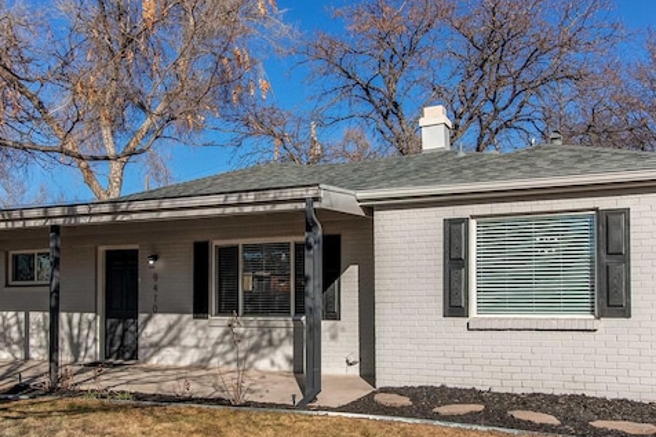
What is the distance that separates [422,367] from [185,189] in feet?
18.0

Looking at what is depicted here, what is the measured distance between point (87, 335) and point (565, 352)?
8.20 metres

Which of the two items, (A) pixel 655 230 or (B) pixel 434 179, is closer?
(A) pixel 655 230

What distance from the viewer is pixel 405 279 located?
7884mm

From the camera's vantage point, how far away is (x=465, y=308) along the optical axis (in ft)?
24.4

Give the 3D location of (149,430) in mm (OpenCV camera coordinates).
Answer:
(-1692, 2012, 5601)

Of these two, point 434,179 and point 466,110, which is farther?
point 466,110

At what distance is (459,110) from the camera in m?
21.6

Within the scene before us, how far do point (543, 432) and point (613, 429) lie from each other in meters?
0.69

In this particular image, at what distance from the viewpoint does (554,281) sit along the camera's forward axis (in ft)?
23.5

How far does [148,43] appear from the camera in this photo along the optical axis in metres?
9.42

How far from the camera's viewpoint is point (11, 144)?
564 cm

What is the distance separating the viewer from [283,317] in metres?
9.49

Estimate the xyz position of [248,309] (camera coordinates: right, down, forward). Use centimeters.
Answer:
(-130, 149, 977)

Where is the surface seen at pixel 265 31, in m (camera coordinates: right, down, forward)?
(-1.28, -3.81, 12.39)

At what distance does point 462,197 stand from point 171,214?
3.74 metres

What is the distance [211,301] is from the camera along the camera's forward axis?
998cm

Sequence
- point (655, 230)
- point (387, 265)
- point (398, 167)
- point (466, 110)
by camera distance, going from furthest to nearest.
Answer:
1. point (466, 110)
2. point (398, 167)
3. point (387, 265)
4. point (655, 230)

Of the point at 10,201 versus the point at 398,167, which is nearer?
the point at 398,167

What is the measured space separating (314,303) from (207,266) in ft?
11.8

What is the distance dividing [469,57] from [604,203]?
1523 cm

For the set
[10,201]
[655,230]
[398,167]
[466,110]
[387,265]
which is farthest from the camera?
[466,110]

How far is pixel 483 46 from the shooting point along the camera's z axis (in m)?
20.8
